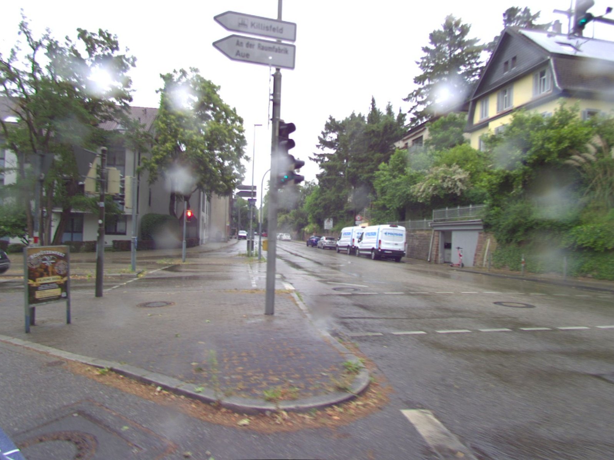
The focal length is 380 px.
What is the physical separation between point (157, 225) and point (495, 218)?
2361cm

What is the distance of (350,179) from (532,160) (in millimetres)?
26346

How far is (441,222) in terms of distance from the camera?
29.3 metres

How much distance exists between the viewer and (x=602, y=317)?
52.0ft

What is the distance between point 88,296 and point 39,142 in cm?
1867

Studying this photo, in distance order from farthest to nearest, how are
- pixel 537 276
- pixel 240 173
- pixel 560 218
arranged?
pixel 240 173 → pixel 537 276 → pixel 560 218

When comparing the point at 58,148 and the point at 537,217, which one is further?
the point at 58,148

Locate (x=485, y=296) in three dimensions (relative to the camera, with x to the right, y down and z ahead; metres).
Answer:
(4.43, 1.62, 9.86)

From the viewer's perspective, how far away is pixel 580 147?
19.9 metres

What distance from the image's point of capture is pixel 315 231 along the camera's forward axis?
67.3 metres

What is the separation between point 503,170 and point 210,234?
137ft

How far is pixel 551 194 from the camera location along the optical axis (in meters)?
20.9

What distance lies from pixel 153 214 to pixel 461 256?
27185 mm

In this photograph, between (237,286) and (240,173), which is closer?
(237,286)

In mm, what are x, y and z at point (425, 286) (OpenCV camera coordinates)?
(3546, 1680, 11829)

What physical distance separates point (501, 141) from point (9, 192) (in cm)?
3068

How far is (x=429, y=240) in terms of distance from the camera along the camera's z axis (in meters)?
28.4

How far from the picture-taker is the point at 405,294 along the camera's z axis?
997 centimetres

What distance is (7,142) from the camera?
24047mm

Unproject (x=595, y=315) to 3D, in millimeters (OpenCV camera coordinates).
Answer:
(11375, 3311, 15952)

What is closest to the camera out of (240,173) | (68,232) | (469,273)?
(469,273)

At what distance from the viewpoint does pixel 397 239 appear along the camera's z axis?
27.0 metres
